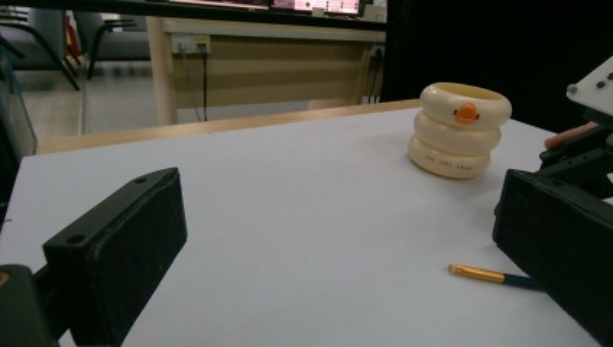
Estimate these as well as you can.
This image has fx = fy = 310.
Between the surface at [281, 23] and the surface at [321, 260], the distance is 4.6 ft.
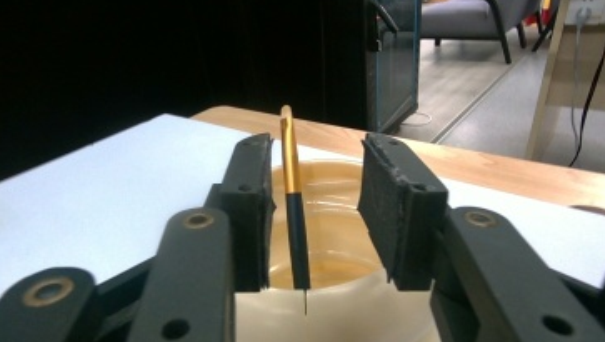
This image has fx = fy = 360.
Between the surface at [99, 117] and the surface at [42, 217], the distance is 2.8 ft.
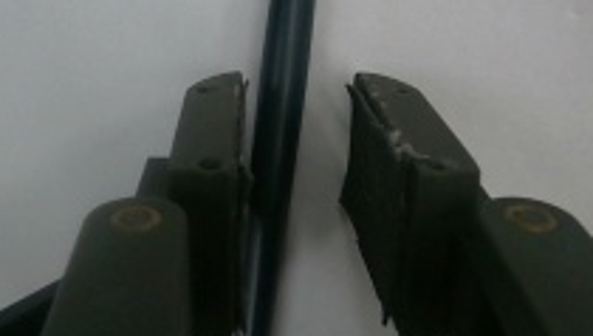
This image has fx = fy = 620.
Between the surface at [588, 280] and the surface at [447, 4], the distance is 0.2 ft.
